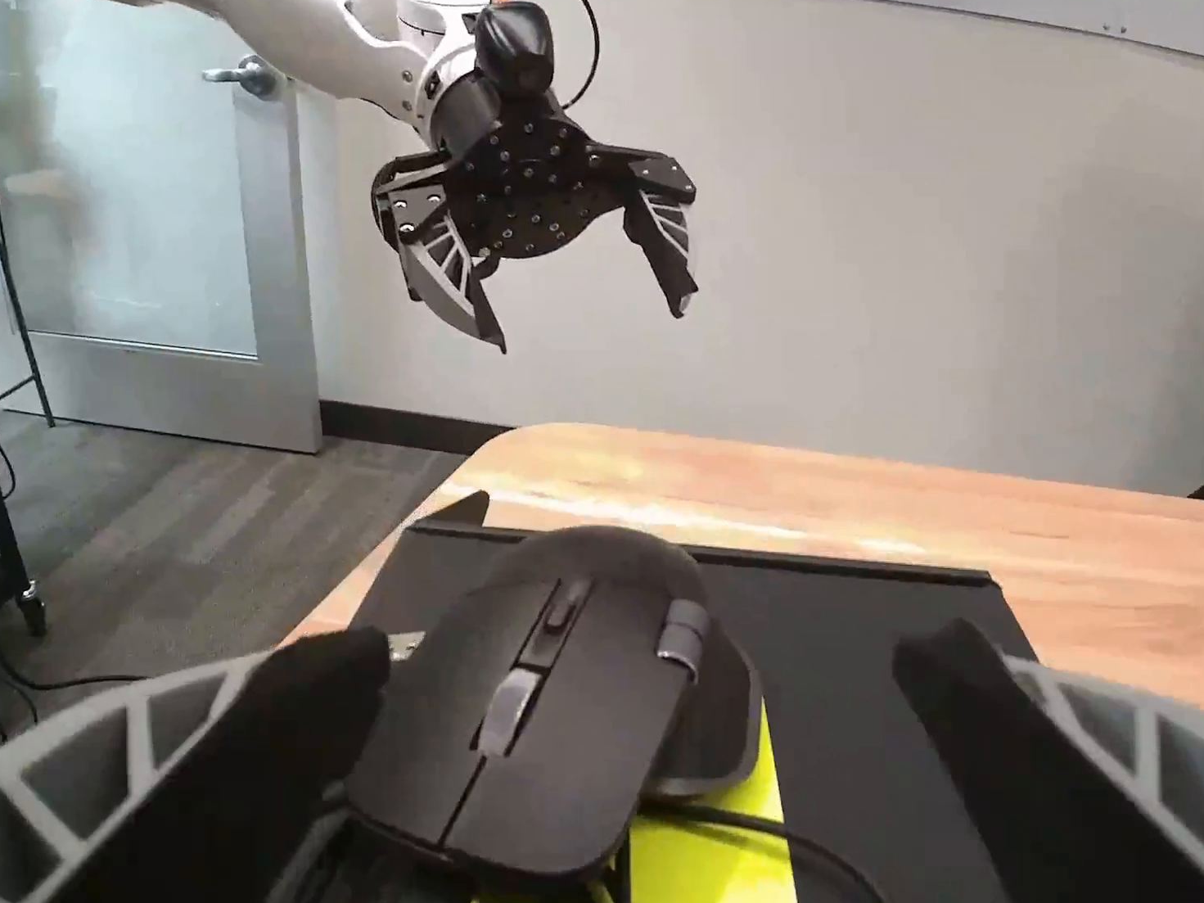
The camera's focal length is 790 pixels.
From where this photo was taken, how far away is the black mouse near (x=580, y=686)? 0.153m.
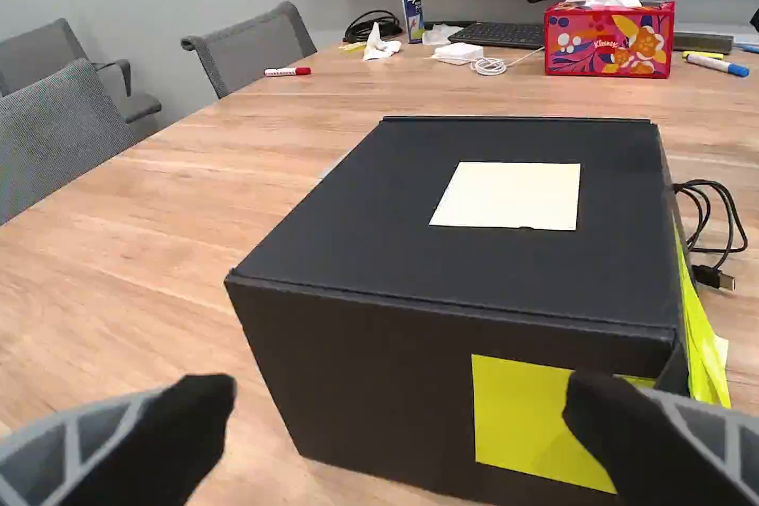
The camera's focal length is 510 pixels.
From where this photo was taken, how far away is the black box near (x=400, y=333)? 0.233m.
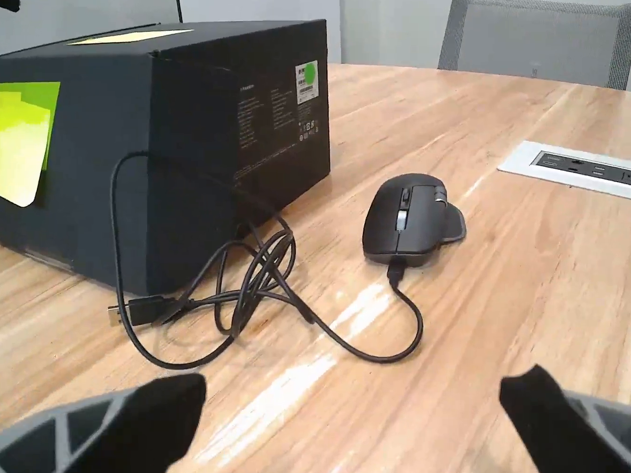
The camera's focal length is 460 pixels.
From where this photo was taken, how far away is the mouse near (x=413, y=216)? 0.332m.
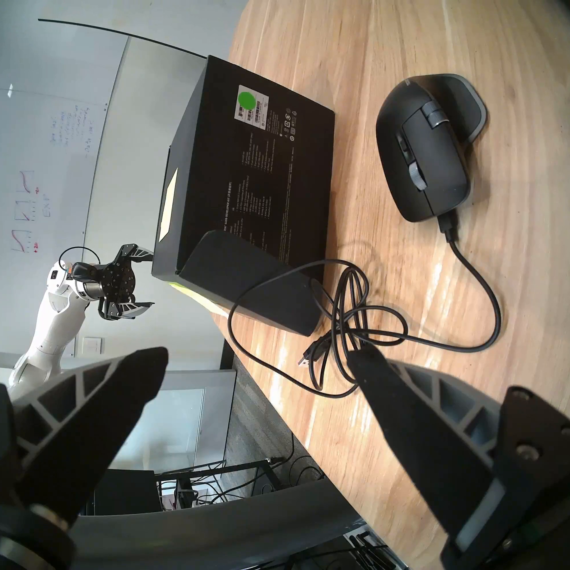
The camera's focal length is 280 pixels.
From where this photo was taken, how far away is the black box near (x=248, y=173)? 0.259m.
